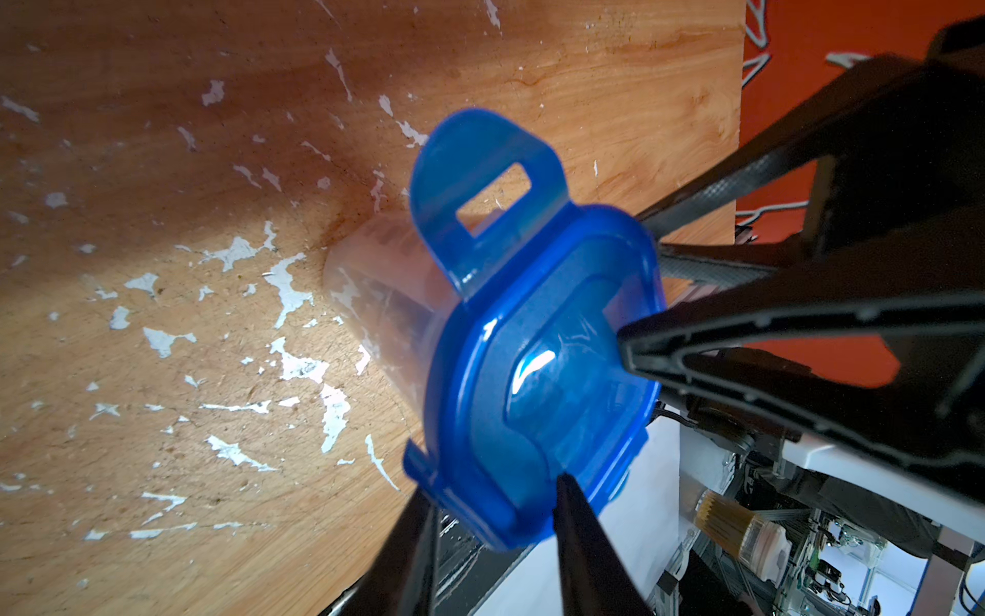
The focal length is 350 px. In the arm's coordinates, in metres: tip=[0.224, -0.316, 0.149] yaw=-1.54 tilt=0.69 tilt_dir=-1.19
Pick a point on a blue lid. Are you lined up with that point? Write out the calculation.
Blue lid: pixel (533, 367)
Where the gripper would land if it went straight down: (498, 493)
Gap right in the image: about 0.009 m
Gap up in the image: about 0.034 m
Image right, in the arm's axes = (cos(yaw), sin(yaw)) = (cos(-1.54), sin(-1.54)) = (0.031, -1.000)
Image up, in the arm's axes = (-sin(yaw), cos(yaw)) = (1.000, 0.031)
Move = gap right * image right + gap up * image up = 0.009 * (0.031, -1.000) + 0.034 * (1.000, 0.031) = (0.034, -0.008) m
Target = tip + move = (0.224, -0.316) + (0.034, -0.008) = (0.258, -0.324) m
Length of the move = sqrt(0.034^2 + (-0.008)^2) = 0.035 m
Lined up (within 0.02 m)? 0.035 >= 0.02, so no
